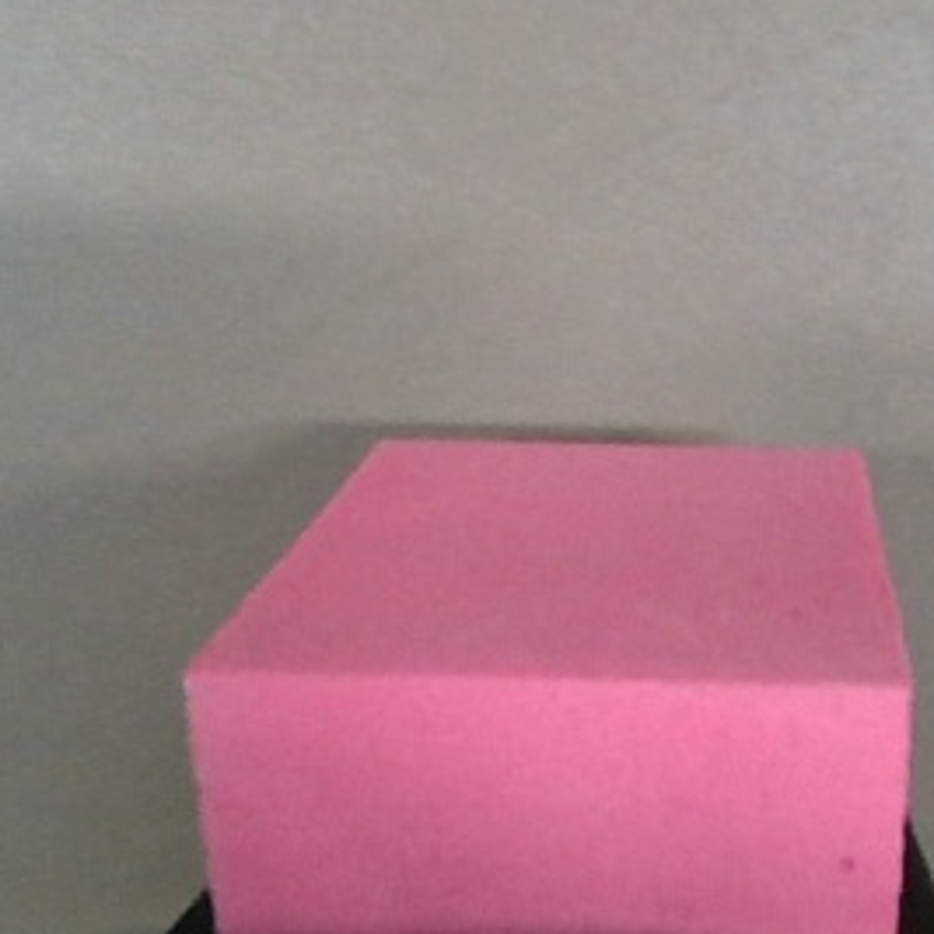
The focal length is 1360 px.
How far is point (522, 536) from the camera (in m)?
0.14
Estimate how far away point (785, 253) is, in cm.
19.4
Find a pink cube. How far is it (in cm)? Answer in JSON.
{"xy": [550, 732], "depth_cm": 10.7}
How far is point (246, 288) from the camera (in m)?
0.19
